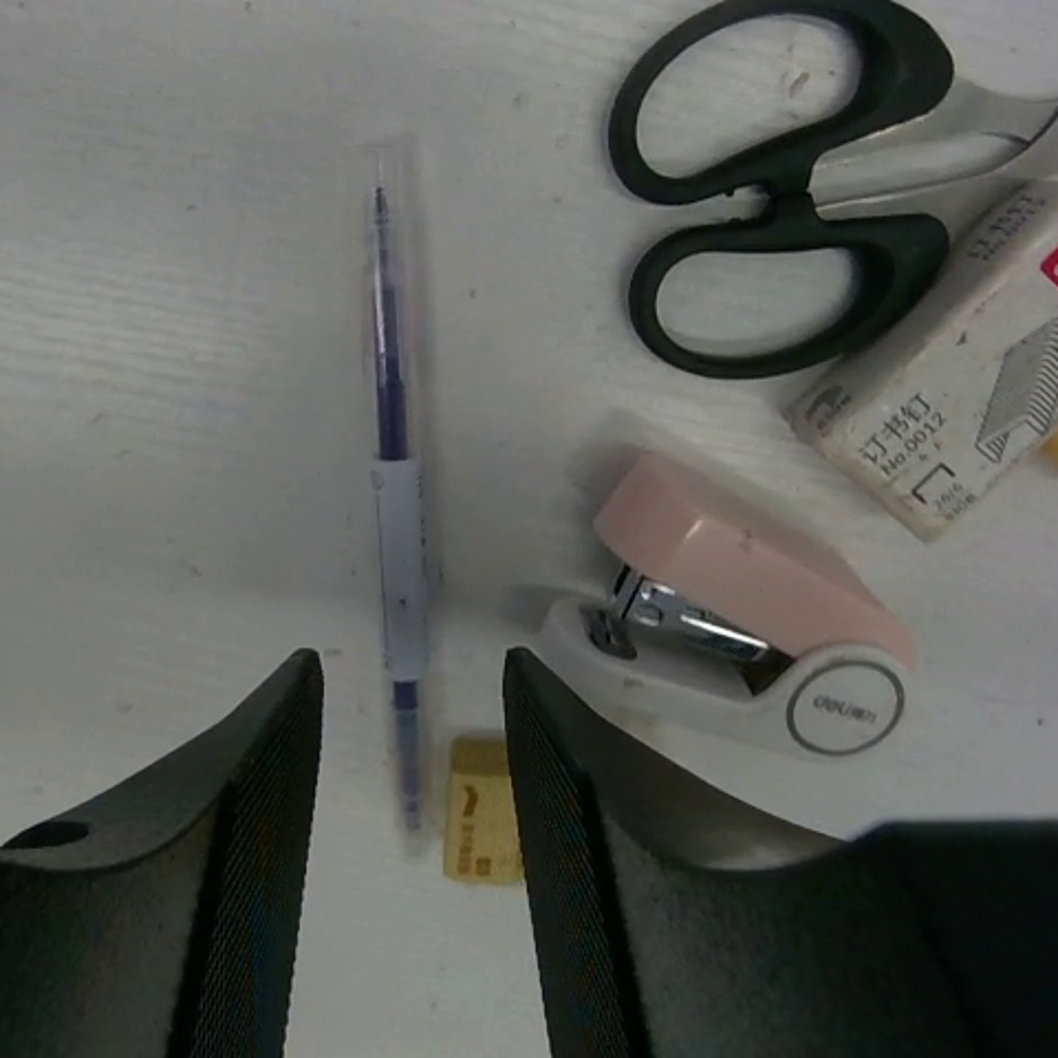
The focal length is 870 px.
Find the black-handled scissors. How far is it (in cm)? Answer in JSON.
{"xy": [779, 188], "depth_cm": 13.9}
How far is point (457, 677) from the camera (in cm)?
18.8
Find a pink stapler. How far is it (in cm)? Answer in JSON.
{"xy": [735, 640], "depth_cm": 15.6}
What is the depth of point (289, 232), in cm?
14.8
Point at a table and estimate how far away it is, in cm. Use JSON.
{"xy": [29, 331], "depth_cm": 15.7}
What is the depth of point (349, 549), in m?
0.175
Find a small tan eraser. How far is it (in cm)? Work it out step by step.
Pixel: (474, 812)
Edge pixels: (483, 737), (483, 882)
Size in pixels = 882 - 737 = 145 px
Actual size ≈ 3.4 cm
Distance = focal length × actual size / size in pixels = 870 × 3.4 / 145 = 20.4 cm
